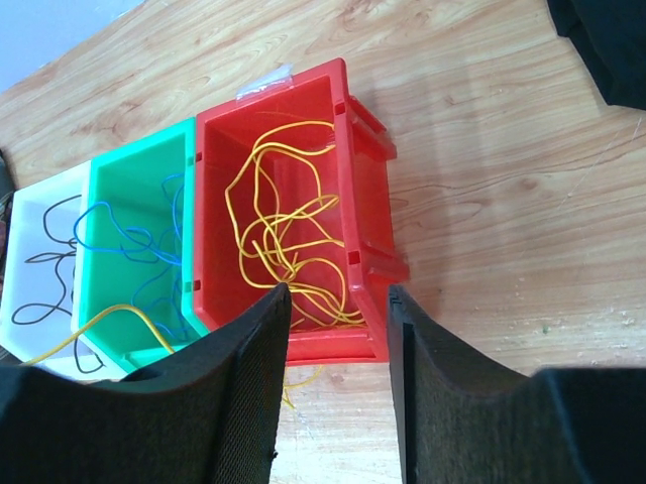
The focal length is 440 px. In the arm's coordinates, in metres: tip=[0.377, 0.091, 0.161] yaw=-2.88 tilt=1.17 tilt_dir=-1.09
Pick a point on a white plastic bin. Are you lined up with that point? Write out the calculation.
White plastic bin: at (41, 266)
Going straight down, the gripper lands at: (455, 320)
Offset right in the image ≈ -0.377 m
Offset up in the image ≈ 0.057 m
Image right, in the arm's axes = (cos(yaw), sin(yaw)) = (cos(-2.88), sin(-2.88)) = (-0.966, -0.259)
Image up, in the arm's axes = (-sin(yaw), cos(yaw)) = (0.259, -0.966)
Move = offset right × image right + offset up × image up = -0.377 × (-0.966, -0.259) + 0.057 × (0.259, -0.966) = (0.379, 0.043) m
Goal = tip + move = (0.377, 0.091) + (0.379, 0.043) = (0.756, 0.134) m
Distance to move = √(0.379² + 0.043²) = 0.381 m
Lined up (within 0.02 m)? 0.381 ≥ 0.02, so no
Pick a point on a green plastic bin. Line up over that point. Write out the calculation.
Green plastic bin: at (130, 170)
Going straight down, the gripper lands at: (455, 320)
Offset right in the image ≈ -0.247 m
Offset up in the image ≈ 0.125 m
Image right, in the arm's axes = (cos(yaw), sin(yaw)) = (cos(-2.88), sin(-2.88)) = (-0.966, -0.259)
Image up, in the arm's axes = (-sin(yaw), cos(yaw)) = (0.259, -0.966)
Move = offset right × image right + offset up × image up = -0.247 × (-0.966, -0.259) + 0.125 × (0.259, -0.966) = (0.271, -0.057) m
Goal = tip + move = (0.377, 0.091) + (0.271, -0.057) = (0.648, 0.034) m
Distance to move = √(0.271² + (-0.057)²) = 0.277 m
Lined up already (within 0.02 m)? 0.277 ≥ 0.02, so no
